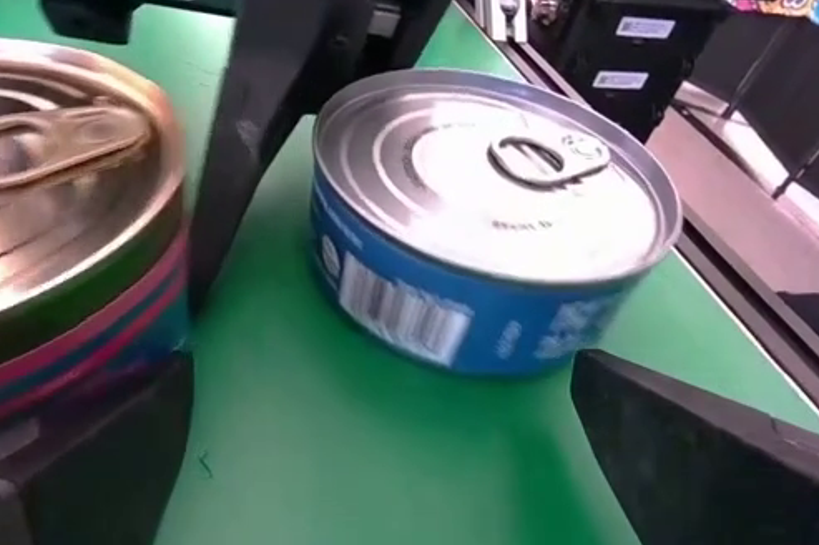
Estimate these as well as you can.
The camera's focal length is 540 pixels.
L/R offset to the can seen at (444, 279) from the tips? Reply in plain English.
Compared with the fingertips, the can seen at (444, 279) sits off to the side by 1.0 centimetres to the right.
